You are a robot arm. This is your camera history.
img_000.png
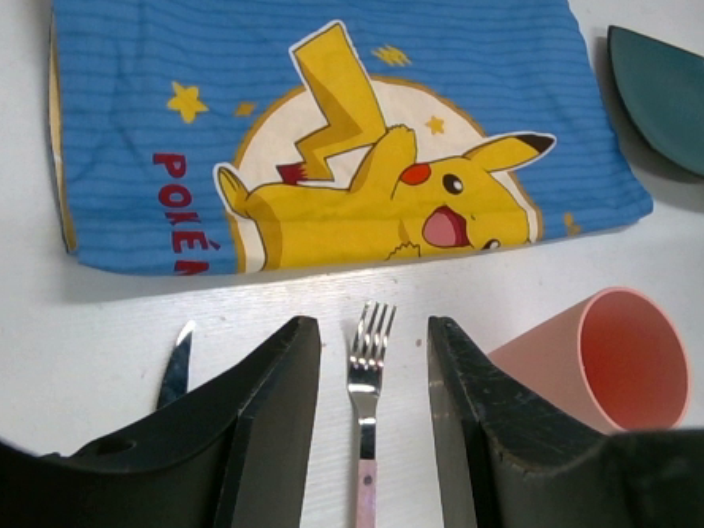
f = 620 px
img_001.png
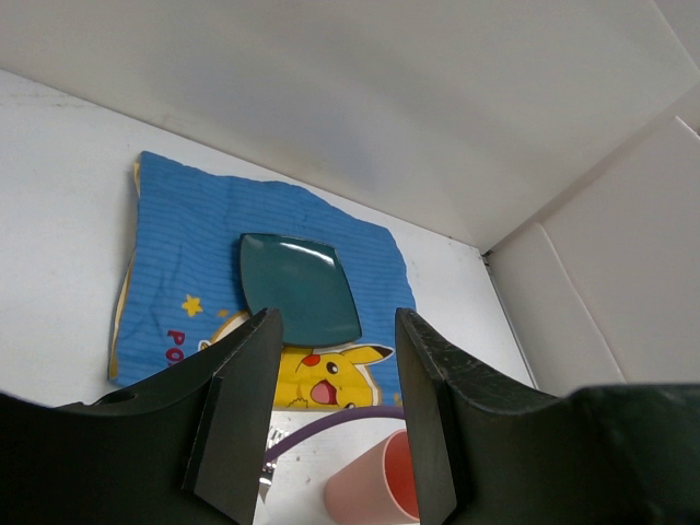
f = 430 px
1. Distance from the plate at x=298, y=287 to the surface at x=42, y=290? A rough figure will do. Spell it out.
thirty centimetres
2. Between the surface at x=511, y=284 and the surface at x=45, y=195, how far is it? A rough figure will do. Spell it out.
ninety-four centimetres
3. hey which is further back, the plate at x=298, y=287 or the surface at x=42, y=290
the plate at x=298, y=287
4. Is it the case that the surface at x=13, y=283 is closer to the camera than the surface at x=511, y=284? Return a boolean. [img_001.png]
true
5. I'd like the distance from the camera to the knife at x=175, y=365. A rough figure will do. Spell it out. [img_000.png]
thirty-six centimetres
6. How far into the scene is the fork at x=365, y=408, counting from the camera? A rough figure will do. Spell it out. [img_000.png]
forty centimetres
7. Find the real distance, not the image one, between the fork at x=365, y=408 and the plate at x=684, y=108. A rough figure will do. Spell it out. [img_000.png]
forty-eight centimetres
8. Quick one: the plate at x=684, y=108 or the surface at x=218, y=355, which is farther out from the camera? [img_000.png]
the plate at x=684, y=108
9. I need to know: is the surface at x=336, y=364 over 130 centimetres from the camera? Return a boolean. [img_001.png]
false
